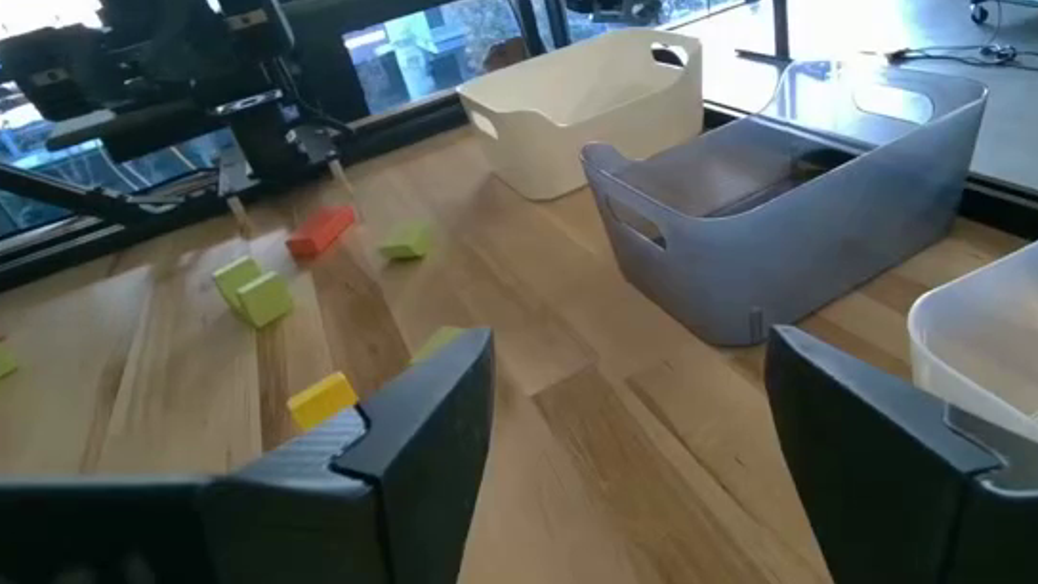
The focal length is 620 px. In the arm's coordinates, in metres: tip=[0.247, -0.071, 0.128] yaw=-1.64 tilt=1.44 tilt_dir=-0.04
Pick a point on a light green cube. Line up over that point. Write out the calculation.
Light green cube: pixel (237, 273)
Going straight down, the gripper lands: below the picture
Error right in the picture ≈ -0.293 m
Error up in the picture ≈ 0.300 m
Picture right, in the arm's axes = (cos(yaw), sin(yaw)) = (cos(-1.64), sin(-1.64)) = (-0.069, -0.998)
Picture up, in the arm's axes = (-sin(yaw), cos(yaw)) = (0.998, -0.069)
Move = error right · picture right + error up · picture up = -0.293 · (-0.069, -0.998) + 0.300 · (0.998, -0.069) = (0.320, 0.272) m
Target = tip + move = (0.247, -0.071) + (0.320, 0.272) = (0.567, 0.201) m
Length of the move = √(0.320² + 0.272²) = 0.420 m
Lined up before moving (within 0.02 m)? 0.420 ≥ 0.02, so no
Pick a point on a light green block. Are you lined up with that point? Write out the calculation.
Light green block: pixel (268, 304)
Going straight down, the gripper lands: below the picture
Error right in the picture ≈ -0.264 m
Error up in the picture ≈ 0.273 m
Picture right, in the arm's axes = (cos(yaw), sin(yaw)) = (cos(-1.64), sin(-1.64)) = (-0.069, -0.998)
Picture up, in the arm's axes = (-sin(yaw), cos(yaw)) = (0.998, -0.069)
Move = error right · picture right + error up · picture up = -0.264 · (-0.069, -0.998) + 0.273 · (0.998, -0.069) = (0.291, 0.245) m
Target = tip + move = (0.247, -0.071) + (0.291, 0.245) = (0.538, 0.174) m
Length of the move = √(0.291² + 0.245²) = 0.380 m
Lined up (within 0.02 m)? 0.380 ≥ 0.02, so no
